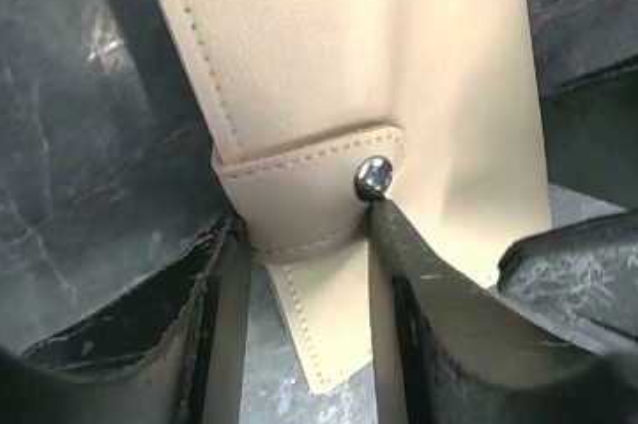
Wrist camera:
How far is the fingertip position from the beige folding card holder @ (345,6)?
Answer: About 49 mm from the beige folding card holder @ (345,6).
